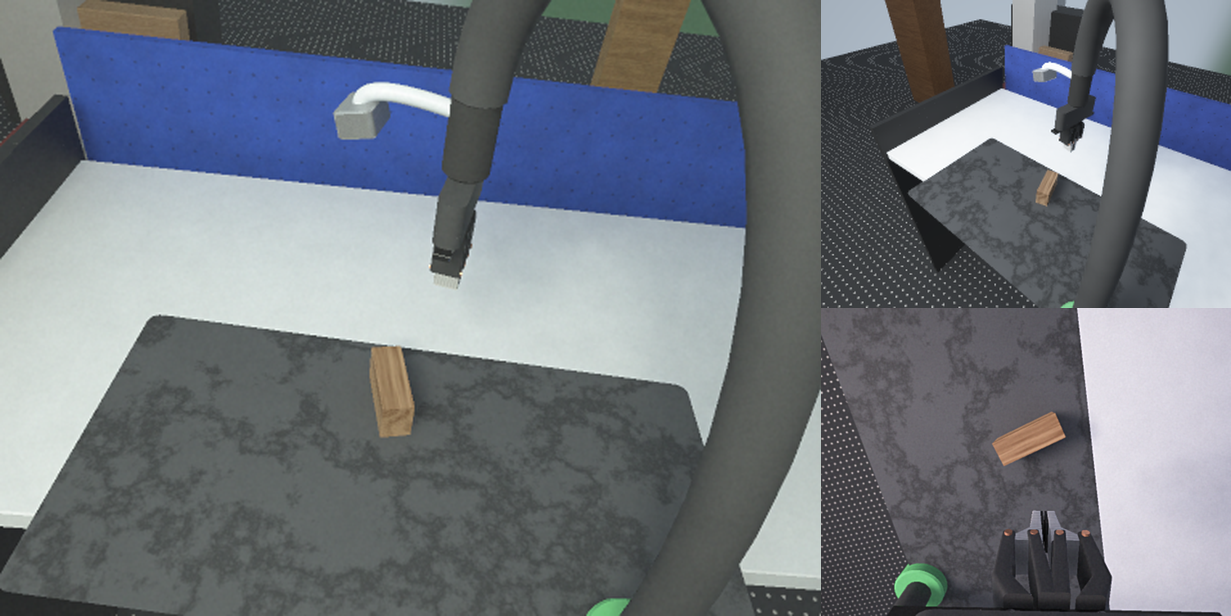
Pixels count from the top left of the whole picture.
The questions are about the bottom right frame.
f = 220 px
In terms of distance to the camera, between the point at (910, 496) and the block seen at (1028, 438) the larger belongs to the point at (910, 496).
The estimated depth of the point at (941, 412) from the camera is 33.0 cm.
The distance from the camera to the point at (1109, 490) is 35.7 cm.
